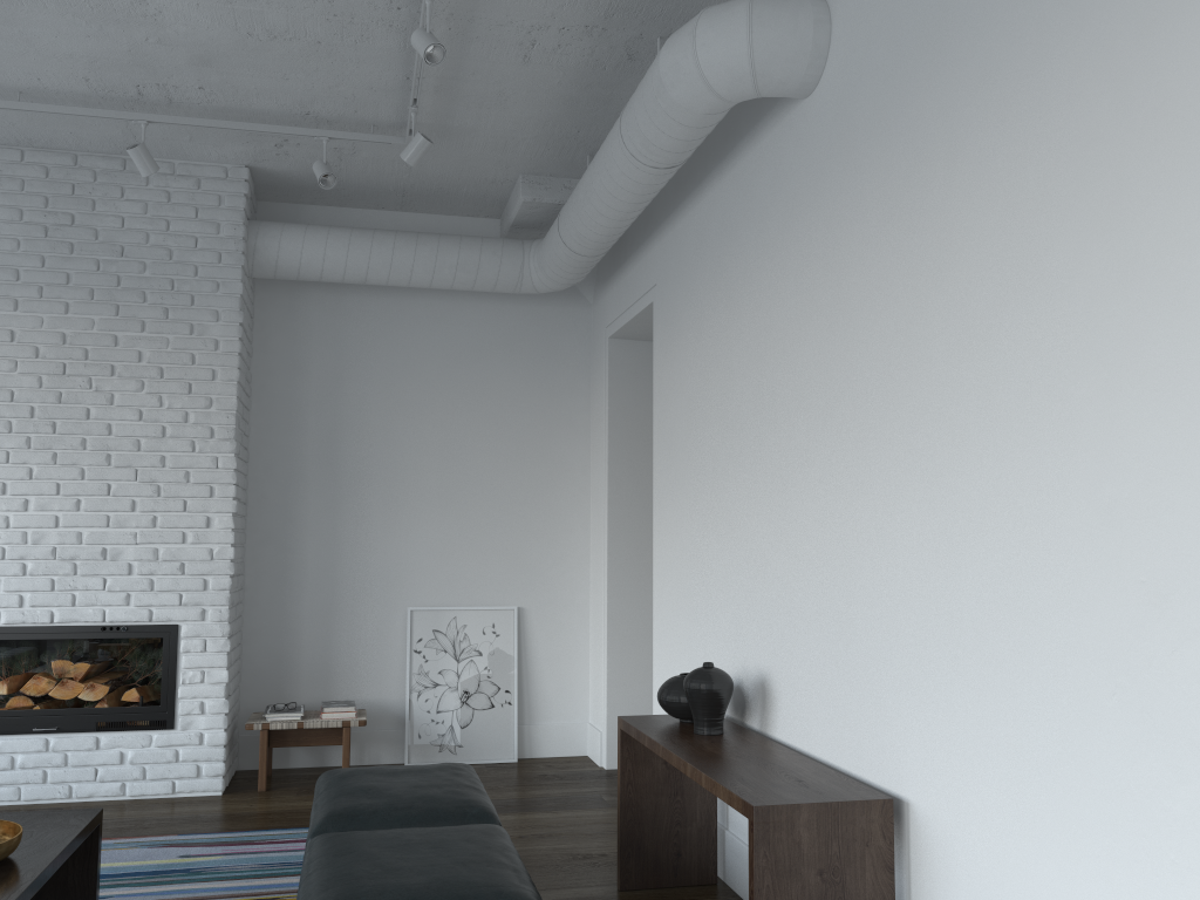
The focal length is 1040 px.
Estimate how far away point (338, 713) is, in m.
5.539
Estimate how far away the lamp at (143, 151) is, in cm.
468.0
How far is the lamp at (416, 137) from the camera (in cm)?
453.8
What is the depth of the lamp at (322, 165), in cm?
485.6
